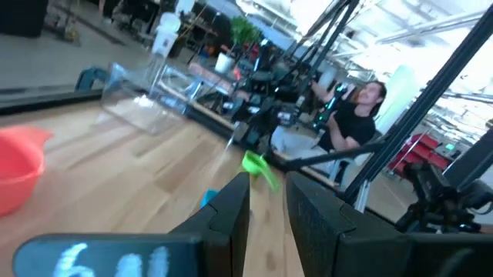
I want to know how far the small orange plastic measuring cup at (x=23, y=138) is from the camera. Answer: 28.9 cm
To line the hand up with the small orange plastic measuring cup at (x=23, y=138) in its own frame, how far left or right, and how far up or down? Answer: Left: 27.4 cm; down: 4.1 cm
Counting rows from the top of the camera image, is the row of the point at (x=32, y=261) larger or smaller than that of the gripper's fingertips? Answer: Larger
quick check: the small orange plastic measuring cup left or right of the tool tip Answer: Left
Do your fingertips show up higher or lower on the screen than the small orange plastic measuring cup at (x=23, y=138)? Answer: Lower
